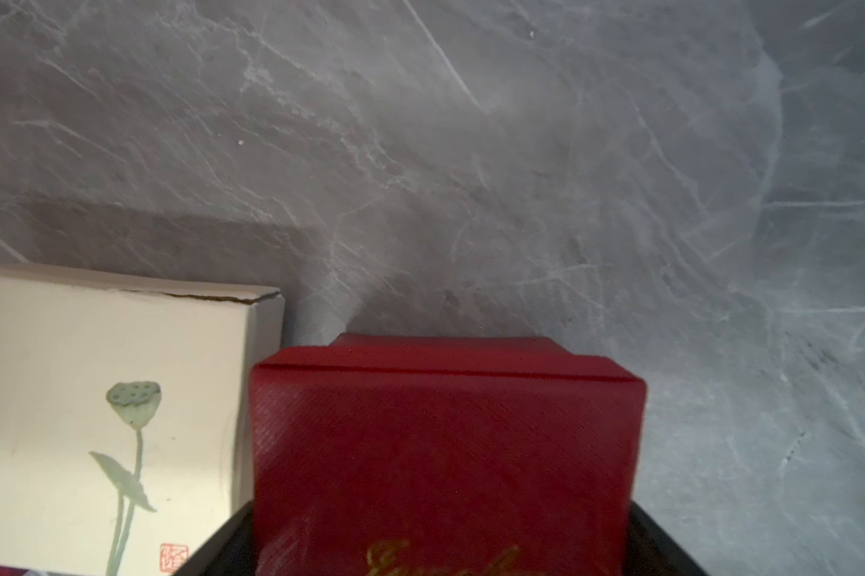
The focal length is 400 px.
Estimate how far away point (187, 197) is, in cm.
15.4
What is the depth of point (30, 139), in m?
0.152
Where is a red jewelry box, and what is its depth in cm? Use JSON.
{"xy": [445, 457], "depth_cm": 8.2}
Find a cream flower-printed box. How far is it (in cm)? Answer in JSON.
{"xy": [102, 472], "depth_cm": 12.3}
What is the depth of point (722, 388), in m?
0.160
